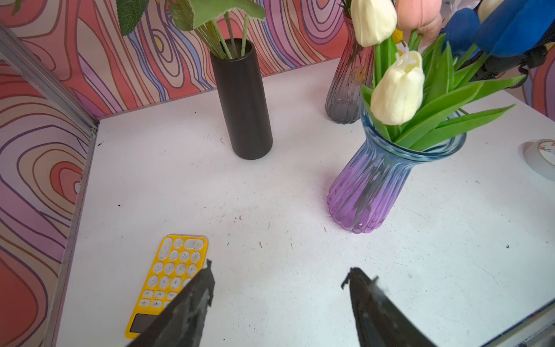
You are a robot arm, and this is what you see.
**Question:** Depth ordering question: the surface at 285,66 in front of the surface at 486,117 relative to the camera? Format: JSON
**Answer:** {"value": false}

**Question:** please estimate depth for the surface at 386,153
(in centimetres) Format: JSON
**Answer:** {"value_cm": 19.5}

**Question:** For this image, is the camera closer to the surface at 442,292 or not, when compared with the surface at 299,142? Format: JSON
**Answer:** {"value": true}

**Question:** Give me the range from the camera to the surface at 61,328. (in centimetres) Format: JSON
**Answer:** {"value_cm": 29.7}

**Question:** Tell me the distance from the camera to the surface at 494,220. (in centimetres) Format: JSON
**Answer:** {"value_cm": 35.8}

